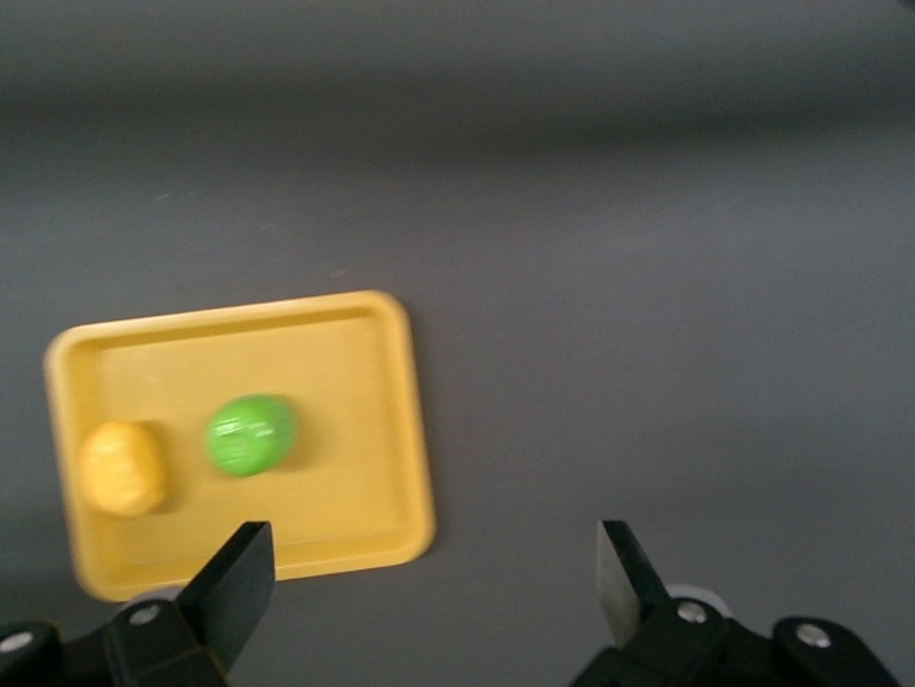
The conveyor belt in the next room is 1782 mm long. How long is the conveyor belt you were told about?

1782 mm

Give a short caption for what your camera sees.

Two rounded objects on a tray

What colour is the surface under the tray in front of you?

The surface is dark grey.

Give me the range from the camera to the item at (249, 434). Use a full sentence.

The picture puts the item at (249, 434) at a depth of 493 mm.

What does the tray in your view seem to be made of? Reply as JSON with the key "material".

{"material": "plastic"}

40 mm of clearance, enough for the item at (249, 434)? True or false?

false

